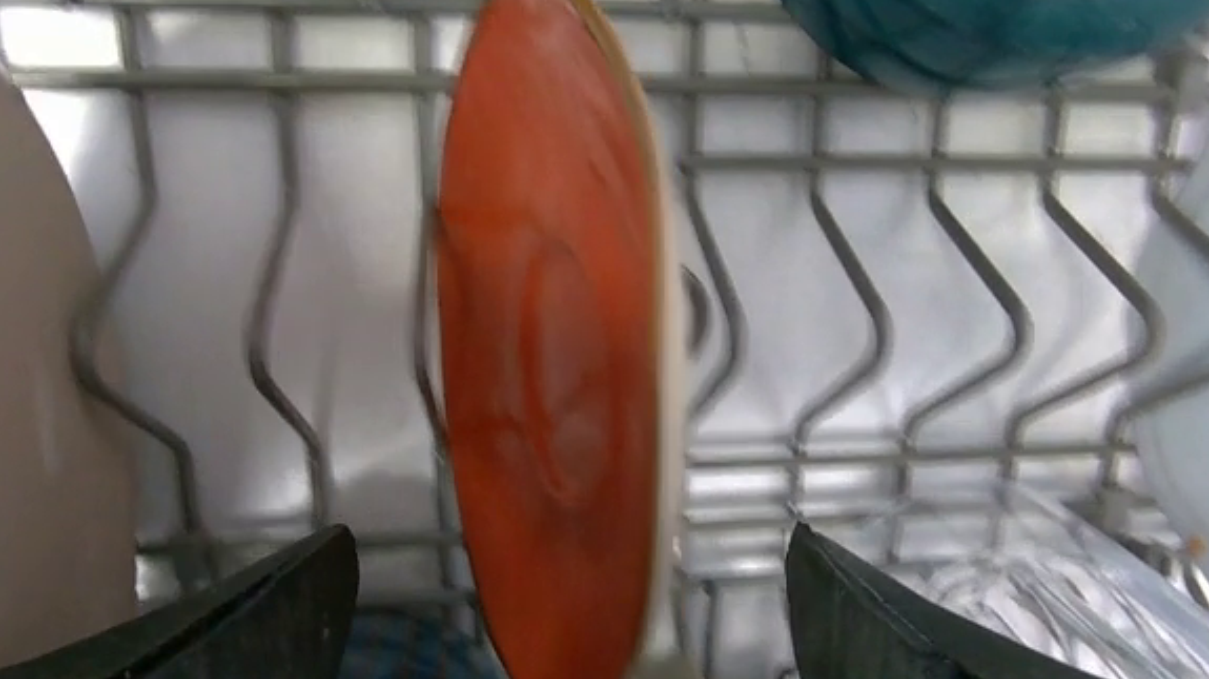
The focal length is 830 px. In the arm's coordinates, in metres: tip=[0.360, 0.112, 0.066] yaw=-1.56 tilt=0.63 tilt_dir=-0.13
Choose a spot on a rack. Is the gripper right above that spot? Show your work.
Rack: pixel (825, 461)
Where the gripper would land: (566, 550)
Gap right in the image ~ 0.069 m
Gap up in the image ~ -0.001 m
Image right, in the arm's axes = (cos(yaw), sin(yaw)) = (cos(-1.56), sin(-1.56)) = (0.011, -1.000)
Image up, in the arm's axes = (-sin(yaw), cos(yaw)) = (1.000, 0.011)
Move = gap right * image right + gap up * image up = 0.069 * (0.011, -1.000) + (-0.001) * (1.000, 0.011) = (0.000, -0.069) m
New position = tip + move = (0.360, 0.112) + (0.000, -0.069) = (0.360, 0.043) m
Length of the move = sqrt(0.000**2 + (-0.069)**2) = 0.069 m
Lined up (within 0.02 m)? 0.069 >= 0.02, so no
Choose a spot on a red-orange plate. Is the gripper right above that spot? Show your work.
Red-orange plate: pixel (549, 240)
Where the gripper would land: (566, 550)
Gap right in the image ~ -0.002 m
Gap up in the image ~ 0.054 m
Image right, in the arm's axes = (cos(yaw), sin(yaw)) = (cos(-1.56), sin(-1.56)) = (0.011, -1.000)
Image up, in the arm's axes = (-sin(yaw), cos(yaw)) = (1.000, 0.011)
Move = gap right * image right + gap up * image up = -0.002 * (0.011, -1.000) + 0.054 * (1.000, 0.011) = (0.054, 0.003) m
New position = tip + move = (0.360, 0.112) + (0.054, 0.003) = (0.414, 0.115) m
Length of the move = sqrt(0.054**2 + 0.003**2) = 0.054 m
Lined up (within 0.02 m)? 0.054 >= 0.02, so no
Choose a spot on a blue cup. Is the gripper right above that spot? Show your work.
Blue cup: pixel (919, 19)
Where the gripper would land: (566, 550)
Gap right in the image ~ 0.065 m
Gap up in the image ~ 0.092 m
Image right, in the arm's axes = (cos(yaw), sin(yaw)) = (cos(-1.56), sin(-1.56)) = (0.011, -1.000)
Image up, in the arm's axes = (-sin(yaw), cos(yaw)) = (1.000, 0.011)
Move = gap right * image right + gap up * image up = 0.065 * (0.011, -1.000) + 0.092 * (1.000, 0.011) = (0.093, -0.064) m
New position = tip + move = (0.360, 0.112) + (0.093, -0.064) = (0.453, 0.048) m
Length of the move = sqrt(0.093**2 + (-0.064)**2) = 0.113 m
Lined up (within 0.02 m)? 0.113 >= 0.02, so no
